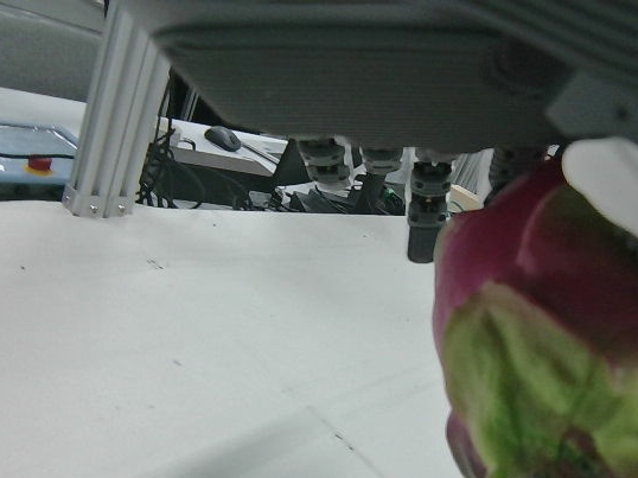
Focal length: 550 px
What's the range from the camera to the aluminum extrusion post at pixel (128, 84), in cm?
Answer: 54.2 cm
